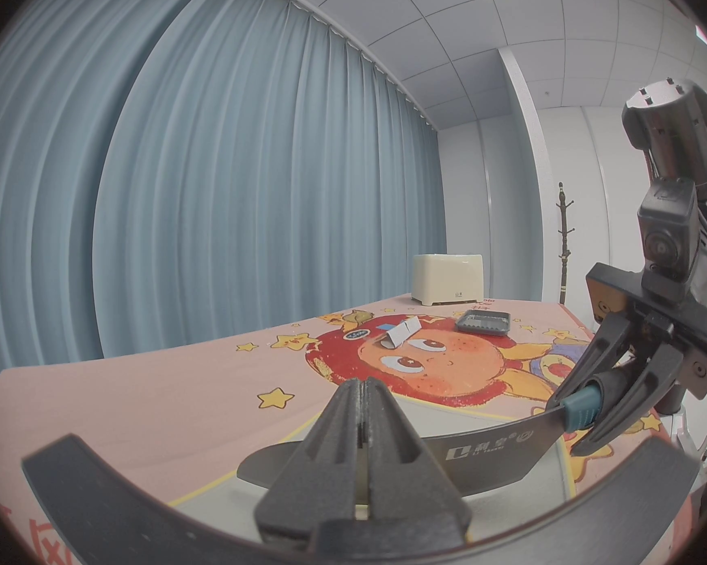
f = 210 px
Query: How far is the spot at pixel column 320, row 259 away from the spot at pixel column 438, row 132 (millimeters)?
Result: About 2853 millimeters apart.
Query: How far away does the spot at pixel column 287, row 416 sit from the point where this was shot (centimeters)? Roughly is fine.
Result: 16 centimeters or so.
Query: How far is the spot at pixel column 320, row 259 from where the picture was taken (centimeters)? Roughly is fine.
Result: About 112 centimeters from the camera.
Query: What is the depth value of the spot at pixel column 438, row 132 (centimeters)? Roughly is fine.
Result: It's 252 centimeters away.
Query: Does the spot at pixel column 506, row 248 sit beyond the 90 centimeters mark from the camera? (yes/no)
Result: yes
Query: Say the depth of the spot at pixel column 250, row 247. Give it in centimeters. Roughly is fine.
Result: Maybe 84 centimeters.
